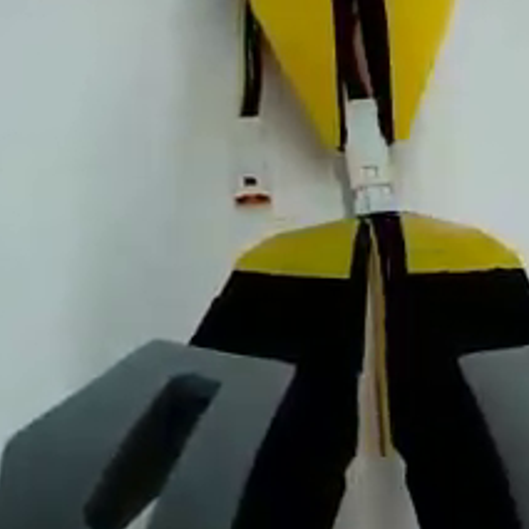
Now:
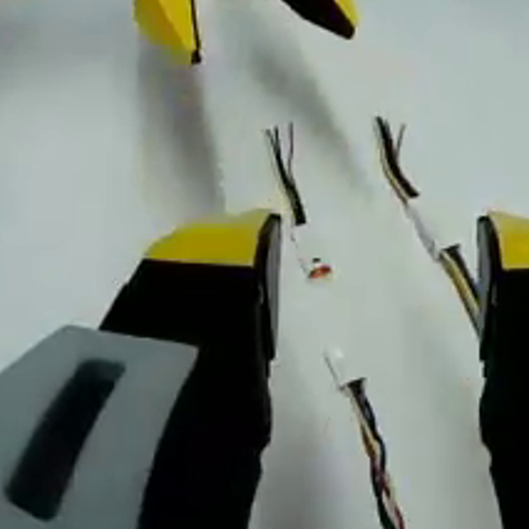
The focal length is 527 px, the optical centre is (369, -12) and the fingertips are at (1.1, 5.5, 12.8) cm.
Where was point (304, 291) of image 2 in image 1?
[230, 219]
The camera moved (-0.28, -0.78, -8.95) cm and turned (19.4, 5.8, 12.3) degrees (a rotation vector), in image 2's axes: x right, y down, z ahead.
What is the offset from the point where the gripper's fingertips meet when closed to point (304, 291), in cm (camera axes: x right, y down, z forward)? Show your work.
In image 1: (230, 219)
Lens distortion: significant, but it mostly cancels in the depth
Corrected for the turn = (230, 219) rotated by (-19.4, -5.8, -12.3) degrees = (217, 536)
Shift in y = 536 - 291 = 245 px
Pixels from centre = 536 - (-12) = 548 px
Depth = (focal length * move down - pixels from centre * move ahead) / shift = (527 * (-0.78) - 548 * (-8.95)) / 245 = (-411.06 - (-4904.6)) / 245 = 4493.54 / 245 = 18.3 cm
Right of the camera ~ -2.6 cm
Down from the camera ~ 12.1 cm
From the fingertips = (right, down, depth) - fingertips = (-2.6, 12.1, 18.3) - (1.1, 5.5, 12.8) = (-3.7, 6.6, 5.5) cm
Between the fingers? no
